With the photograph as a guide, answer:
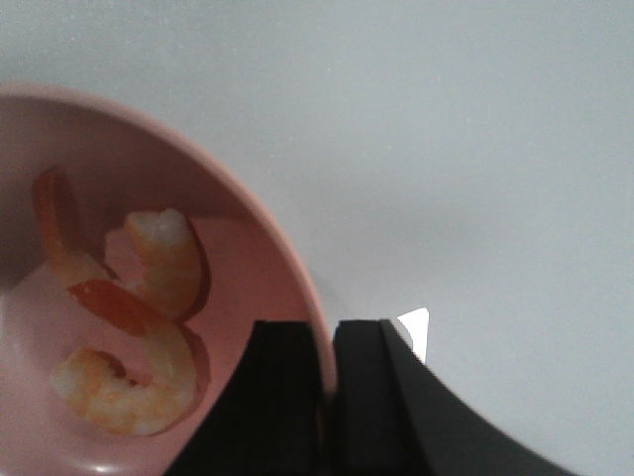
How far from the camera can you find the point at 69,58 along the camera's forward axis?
0.157 meters

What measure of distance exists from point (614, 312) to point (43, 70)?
21.1 centimetres

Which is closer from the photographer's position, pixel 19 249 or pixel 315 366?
pixel 315 366

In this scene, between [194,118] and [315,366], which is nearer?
[315,366]

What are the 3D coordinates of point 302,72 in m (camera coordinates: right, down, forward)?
(-0.004, -0.051, 0.161)

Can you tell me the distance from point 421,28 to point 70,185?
4.82 inches

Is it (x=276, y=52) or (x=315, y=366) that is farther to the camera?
(x=276, y=52)

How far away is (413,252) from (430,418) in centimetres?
9.8

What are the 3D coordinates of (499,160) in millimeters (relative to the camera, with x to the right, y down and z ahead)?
(64, -23, 169)

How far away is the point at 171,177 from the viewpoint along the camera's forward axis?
15.1 cm

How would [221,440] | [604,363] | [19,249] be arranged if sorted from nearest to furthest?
[221,440] < [19,249] < [604,363]

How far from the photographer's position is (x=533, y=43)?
166 millimetres

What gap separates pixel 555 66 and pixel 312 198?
9.4 centimetres

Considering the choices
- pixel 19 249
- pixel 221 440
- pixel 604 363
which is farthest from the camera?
pixel 604 363

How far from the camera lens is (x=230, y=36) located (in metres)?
0.159

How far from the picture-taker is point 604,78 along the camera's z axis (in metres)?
0.169

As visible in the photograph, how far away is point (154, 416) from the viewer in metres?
0.162

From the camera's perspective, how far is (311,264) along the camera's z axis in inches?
6.57

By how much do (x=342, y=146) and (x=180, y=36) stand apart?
63 mm

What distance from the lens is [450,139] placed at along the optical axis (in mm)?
167

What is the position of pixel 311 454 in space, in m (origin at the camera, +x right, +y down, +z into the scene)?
(0.000, 0.033, 0.072)

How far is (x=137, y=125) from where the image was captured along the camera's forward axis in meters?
0.137
